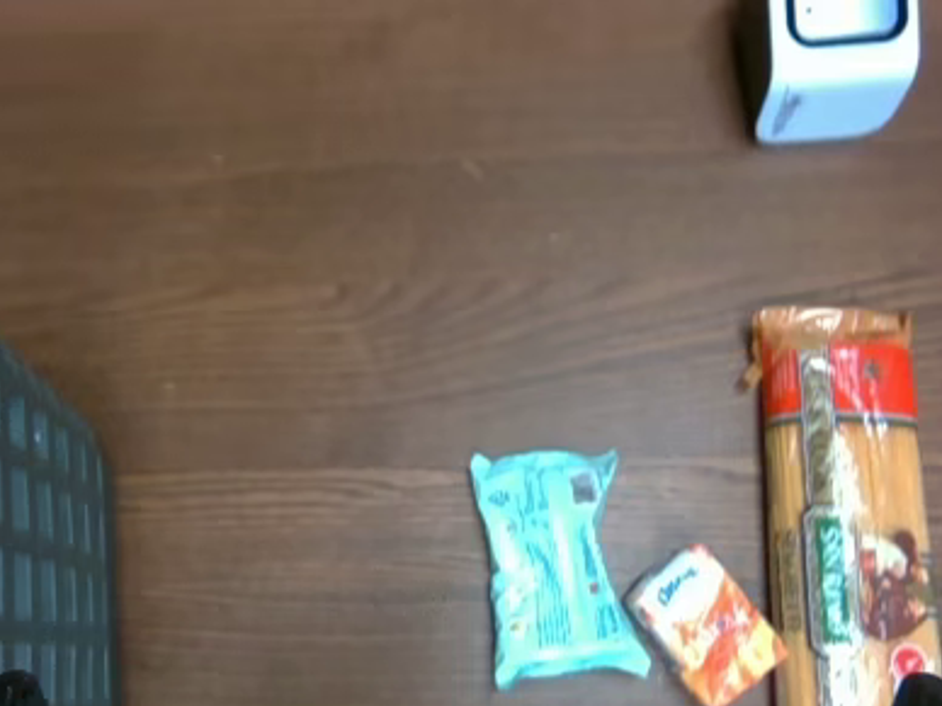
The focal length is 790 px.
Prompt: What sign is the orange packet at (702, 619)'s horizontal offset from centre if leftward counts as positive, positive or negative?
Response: negative

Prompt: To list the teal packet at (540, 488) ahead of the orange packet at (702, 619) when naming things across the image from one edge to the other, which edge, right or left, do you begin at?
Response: left

